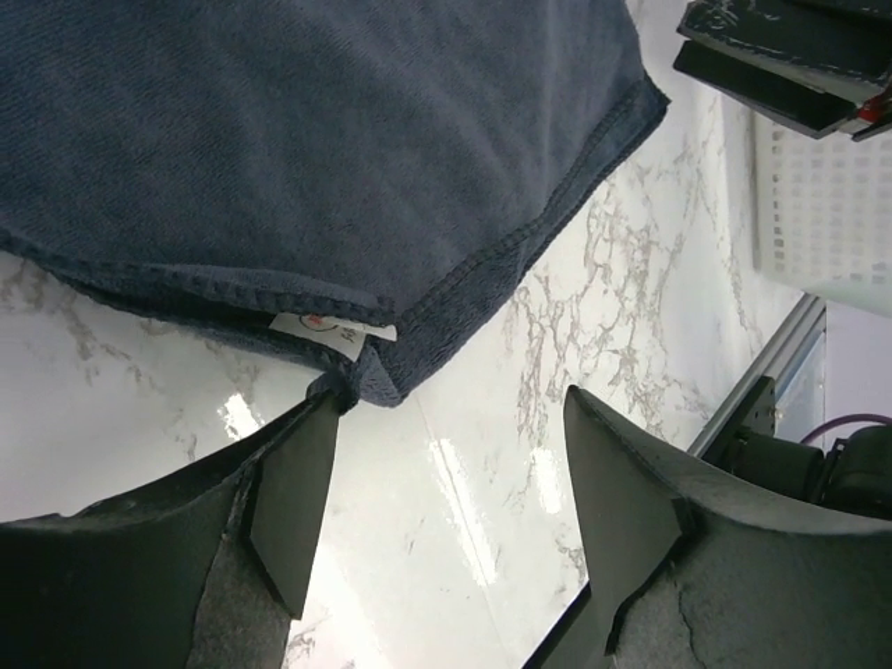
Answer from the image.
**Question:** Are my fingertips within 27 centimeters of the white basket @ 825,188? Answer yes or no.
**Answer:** no

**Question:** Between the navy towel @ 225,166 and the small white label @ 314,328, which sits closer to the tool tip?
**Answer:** the small white label

